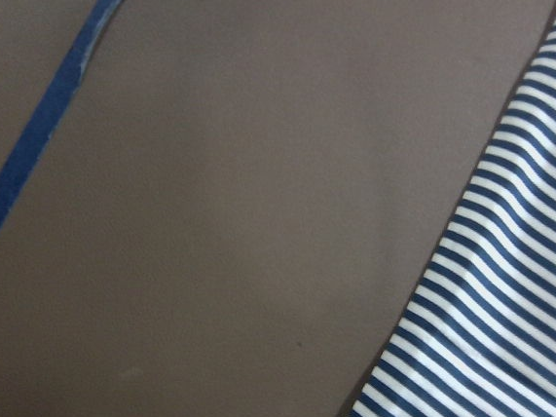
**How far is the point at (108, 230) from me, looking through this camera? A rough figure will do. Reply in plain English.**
Depth: 16 centimetres.

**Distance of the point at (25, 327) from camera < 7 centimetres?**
no

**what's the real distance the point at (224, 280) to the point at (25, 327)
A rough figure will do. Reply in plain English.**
Looks like 7 centimetres.

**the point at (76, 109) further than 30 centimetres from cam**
no

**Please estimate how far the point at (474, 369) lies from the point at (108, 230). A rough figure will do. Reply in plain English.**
Close to 13 centimetres.

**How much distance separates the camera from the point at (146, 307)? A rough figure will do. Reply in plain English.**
15 centimetres or so.

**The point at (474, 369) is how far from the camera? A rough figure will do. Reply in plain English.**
15 centimetres from the camera.

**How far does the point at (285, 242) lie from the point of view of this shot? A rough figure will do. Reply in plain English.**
Somewhere near 16 centimetres.

